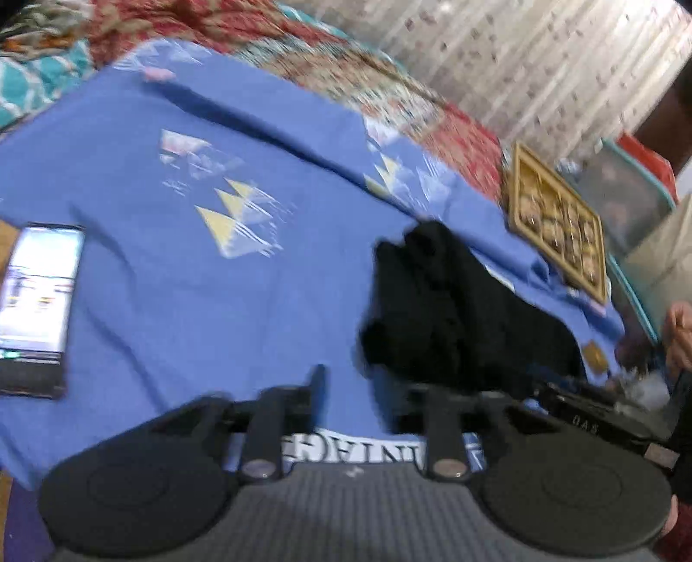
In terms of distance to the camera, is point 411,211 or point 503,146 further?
point 503,146

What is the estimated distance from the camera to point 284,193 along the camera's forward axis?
0.411 meters

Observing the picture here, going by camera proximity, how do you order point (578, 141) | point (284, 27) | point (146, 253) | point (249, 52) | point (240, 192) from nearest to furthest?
point (146, 253) → point (240, 192) → point (249, 52) → point (284, 27) → point (578, 141)

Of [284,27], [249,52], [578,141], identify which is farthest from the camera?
[578,141]

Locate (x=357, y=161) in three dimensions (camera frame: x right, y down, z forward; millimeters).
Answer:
(6, -231, 523)

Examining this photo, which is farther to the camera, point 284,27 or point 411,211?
point 284,27

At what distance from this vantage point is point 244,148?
1.427 feet

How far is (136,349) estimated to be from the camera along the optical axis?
197mm

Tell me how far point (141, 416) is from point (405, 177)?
547 millimetres

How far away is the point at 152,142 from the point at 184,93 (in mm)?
156

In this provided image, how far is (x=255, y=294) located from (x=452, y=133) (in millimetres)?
713

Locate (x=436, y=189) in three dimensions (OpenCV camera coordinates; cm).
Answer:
(15.6, -20.3, 57.9)

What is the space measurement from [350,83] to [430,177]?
27.0 cm

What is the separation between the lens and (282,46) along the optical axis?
55.0 centimetres

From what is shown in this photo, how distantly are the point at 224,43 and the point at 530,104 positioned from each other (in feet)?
4.118

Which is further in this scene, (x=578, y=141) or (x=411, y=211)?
(x=578, y=141)

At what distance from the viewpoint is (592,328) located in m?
0.715

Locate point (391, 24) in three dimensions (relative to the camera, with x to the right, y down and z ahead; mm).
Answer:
(142, -1047, 906)

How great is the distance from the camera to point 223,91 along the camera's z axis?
1.462ft

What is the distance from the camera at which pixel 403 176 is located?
561 mm

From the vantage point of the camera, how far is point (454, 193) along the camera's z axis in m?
0.592

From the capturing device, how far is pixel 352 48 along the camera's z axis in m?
0.820

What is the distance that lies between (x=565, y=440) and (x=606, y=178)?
5.039 feet
